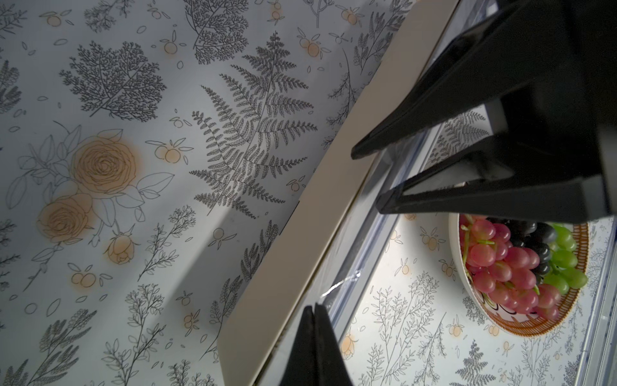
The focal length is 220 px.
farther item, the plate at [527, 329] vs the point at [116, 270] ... The plate at [527, 329]
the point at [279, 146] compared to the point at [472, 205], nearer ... The point at [472, 205]
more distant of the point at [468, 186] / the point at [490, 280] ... The point at [490, 280]
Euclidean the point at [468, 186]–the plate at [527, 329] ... 9.2 inches
